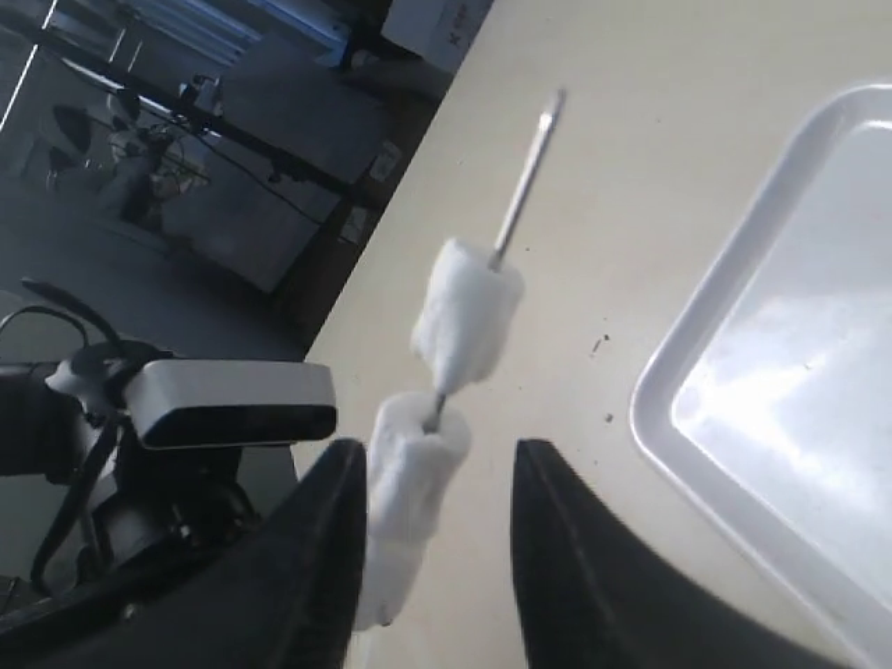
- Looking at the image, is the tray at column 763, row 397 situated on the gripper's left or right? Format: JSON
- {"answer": "right"}
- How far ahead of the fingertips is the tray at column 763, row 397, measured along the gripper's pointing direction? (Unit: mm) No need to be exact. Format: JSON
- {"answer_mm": 151}
